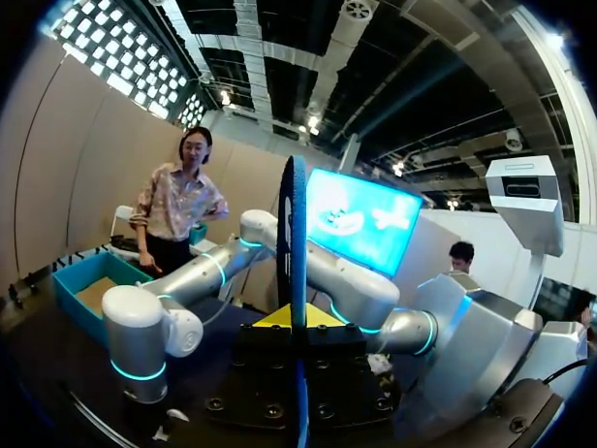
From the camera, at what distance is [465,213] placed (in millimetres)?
2311

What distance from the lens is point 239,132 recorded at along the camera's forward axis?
307.27 inches

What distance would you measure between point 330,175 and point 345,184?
0.174 meters

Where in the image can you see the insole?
(296, 231)

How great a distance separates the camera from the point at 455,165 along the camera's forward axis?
528.5 centimetres

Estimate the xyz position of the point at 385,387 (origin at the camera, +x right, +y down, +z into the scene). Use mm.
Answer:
(928, 1758, 1534)

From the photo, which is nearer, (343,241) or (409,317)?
(409,317)

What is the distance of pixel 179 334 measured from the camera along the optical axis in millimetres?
250

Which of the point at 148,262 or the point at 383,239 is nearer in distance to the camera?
the point at 148,262

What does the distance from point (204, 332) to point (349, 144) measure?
7.352 m

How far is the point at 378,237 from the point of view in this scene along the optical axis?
152.0 centimetres

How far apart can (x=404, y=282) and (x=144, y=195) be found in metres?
2.662

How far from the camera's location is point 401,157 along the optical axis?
6.660 meters

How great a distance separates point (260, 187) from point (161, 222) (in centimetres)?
139.7

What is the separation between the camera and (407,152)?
6.213 m

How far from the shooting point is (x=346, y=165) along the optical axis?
699.5cm

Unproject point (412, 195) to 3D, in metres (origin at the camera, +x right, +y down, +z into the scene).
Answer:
(0.871, -0.221, 1.389)

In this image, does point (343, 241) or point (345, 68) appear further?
point (345, 68)
